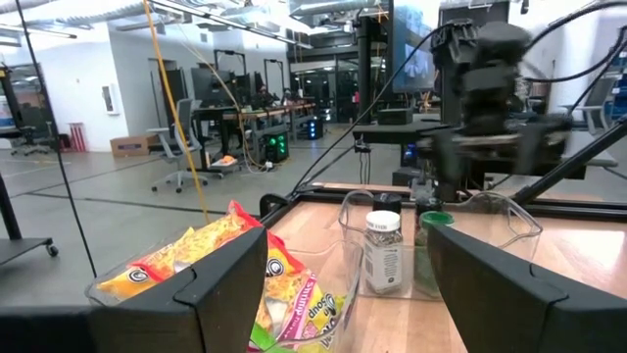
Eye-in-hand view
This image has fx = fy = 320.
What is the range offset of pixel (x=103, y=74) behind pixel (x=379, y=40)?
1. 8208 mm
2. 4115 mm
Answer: 2.
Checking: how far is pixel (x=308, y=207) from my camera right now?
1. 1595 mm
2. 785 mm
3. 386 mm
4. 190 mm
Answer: 2.
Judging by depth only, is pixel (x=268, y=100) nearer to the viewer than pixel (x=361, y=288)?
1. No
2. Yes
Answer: 1.
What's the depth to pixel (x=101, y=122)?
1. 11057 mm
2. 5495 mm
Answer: 2.
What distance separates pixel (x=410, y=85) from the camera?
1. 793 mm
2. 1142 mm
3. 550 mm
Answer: 2.
